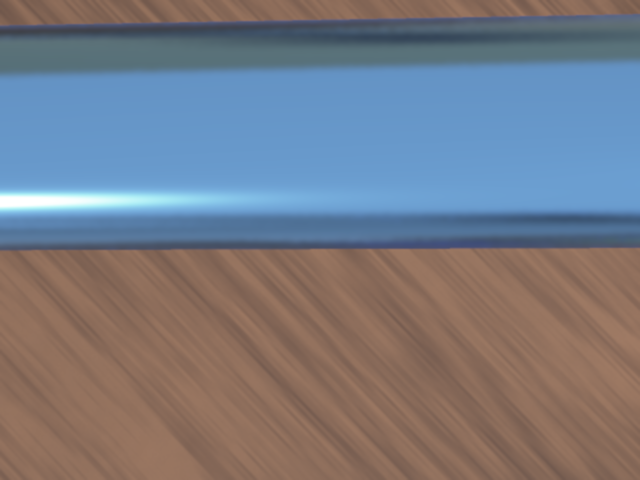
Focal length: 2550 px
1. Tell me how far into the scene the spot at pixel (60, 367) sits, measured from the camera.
114.8 centimeters
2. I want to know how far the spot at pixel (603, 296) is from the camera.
117.2 centimeters
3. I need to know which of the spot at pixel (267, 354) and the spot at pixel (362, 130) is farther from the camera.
The spot at pixel (267, 354)
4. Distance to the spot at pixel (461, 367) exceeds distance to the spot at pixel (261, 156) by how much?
53.0 centimeters
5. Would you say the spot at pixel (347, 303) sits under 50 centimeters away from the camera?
No
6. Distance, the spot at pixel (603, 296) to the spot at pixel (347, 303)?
11.8 centimeters
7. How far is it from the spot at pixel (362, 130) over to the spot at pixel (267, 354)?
53.8 centimeters
